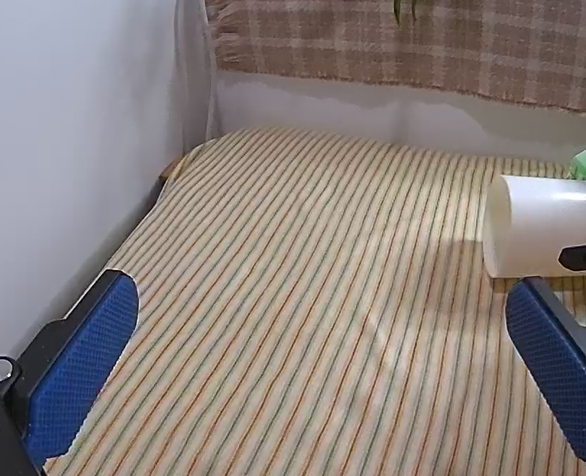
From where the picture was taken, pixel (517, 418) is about 21.5 centimeters away.
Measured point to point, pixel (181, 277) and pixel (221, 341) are 6.8 centimeters apart.
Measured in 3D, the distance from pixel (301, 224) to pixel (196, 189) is 10.9 centimeters.
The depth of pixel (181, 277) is 32.0 centimeters.
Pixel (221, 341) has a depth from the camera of 27.5 centimeters.
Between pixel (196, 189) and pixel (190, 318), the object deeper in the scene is pixel (196, 189).
